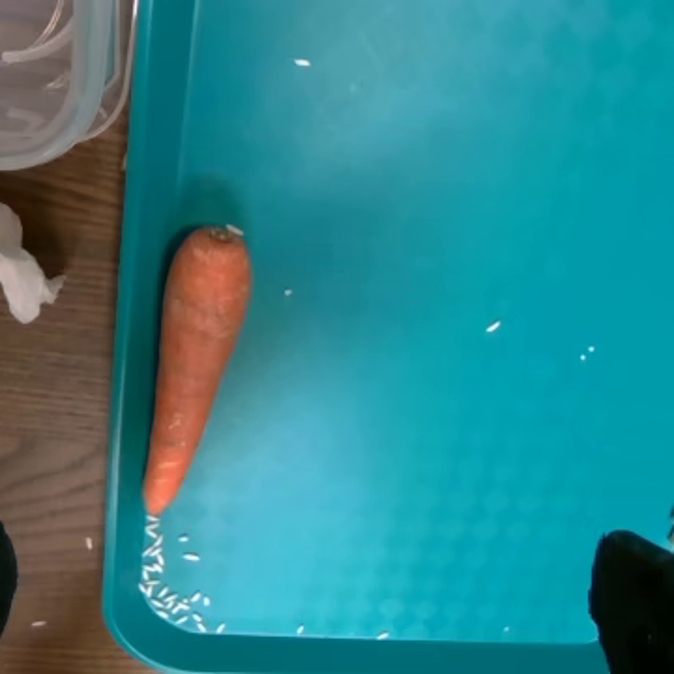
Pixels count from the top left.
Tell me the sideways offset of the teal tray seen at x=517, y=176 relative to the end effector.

Something like 8.2 centimeters right.

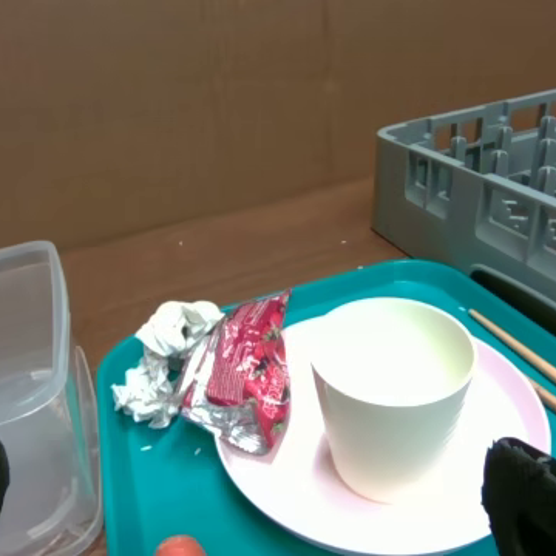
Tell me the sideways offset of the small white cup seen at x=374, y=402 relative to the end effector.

Something like 5.3 centimeters right.

